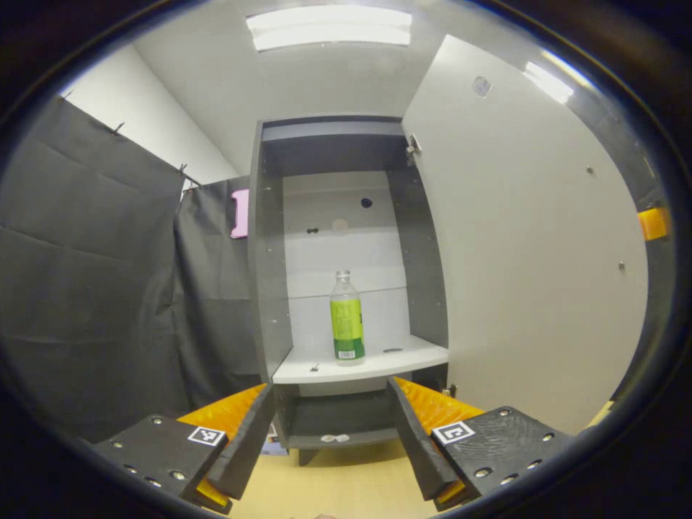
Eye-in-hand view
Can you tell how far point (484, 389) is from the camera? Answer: About 264 millimeters.
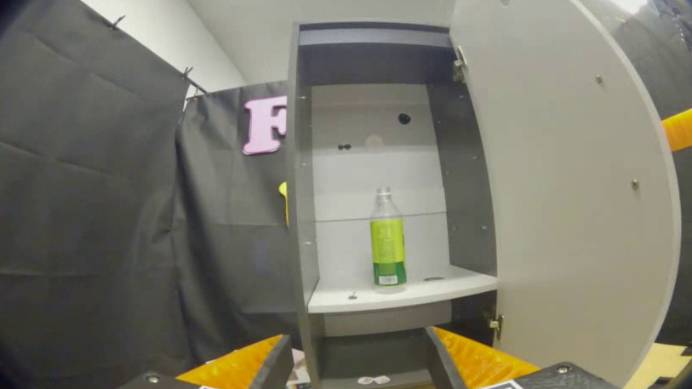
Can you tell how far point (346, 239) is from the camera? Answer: About 722 millimeters.
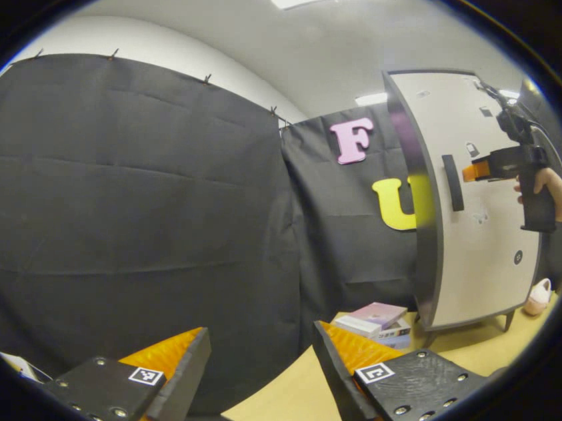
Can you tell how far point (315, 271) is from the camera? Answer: About 1212 millimeters.
